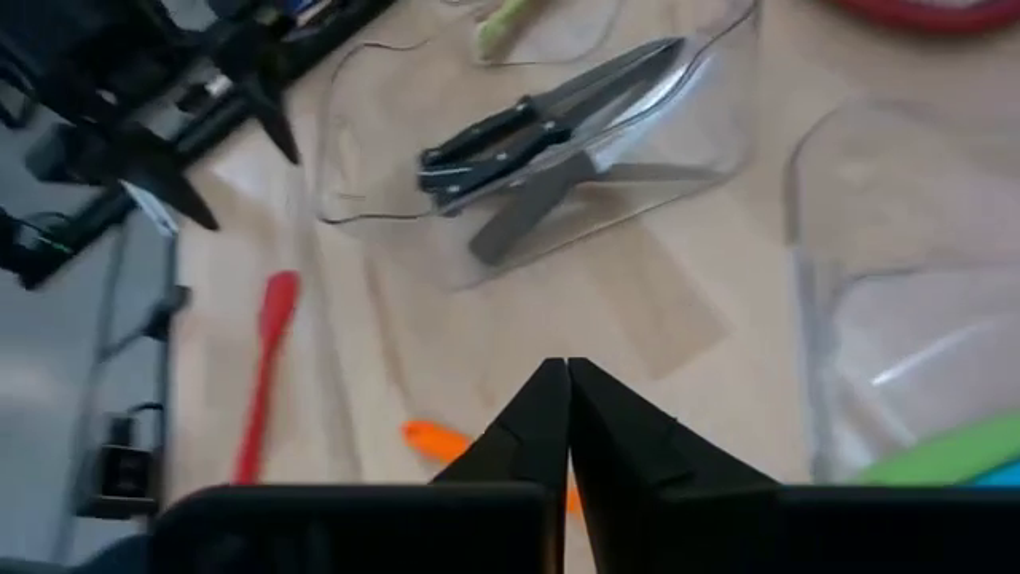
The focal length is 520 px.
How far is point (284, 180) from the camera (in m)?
0.55
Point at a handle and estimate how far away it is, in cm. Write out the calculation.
Pixel: (483, 134)
Edge pixels: (424, 166), (536, 106)
Span in pixels = √((536 - 424)² + (166 - 106)²) = 127 px
Actual span ≈ 9.9 cm
Depth = focal length · actual span / span in pixels = 520 · 9.9 / 127 = 40.5 cm
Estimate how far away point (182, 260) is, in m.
0.57
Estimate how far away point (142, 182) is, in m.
0.33
